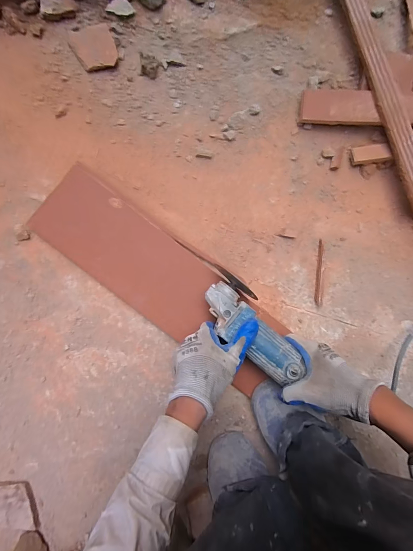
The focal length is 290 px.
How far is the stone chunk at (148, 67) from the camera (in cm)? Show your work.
Edge pixels: (149, 54), (149, 79)
Real size ≈ 4.4 cm
Size in pixels = 79 - 54 = 25 px
Depth = focal length · real size / size in pixels = 290 · 4.4 / 25 = 51.0 cm
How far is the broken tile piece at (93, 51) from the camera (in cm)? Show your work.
Edge pixels: (86, 26), (100, 70)
Real size ≈ 8.2 cm
Size in pixels = √((100 - 86)² + (70 - 26)²) = 46 px
Depth = focal length · real size / size in pixels = 290 · 8.2 / 46 = 51.7 cm
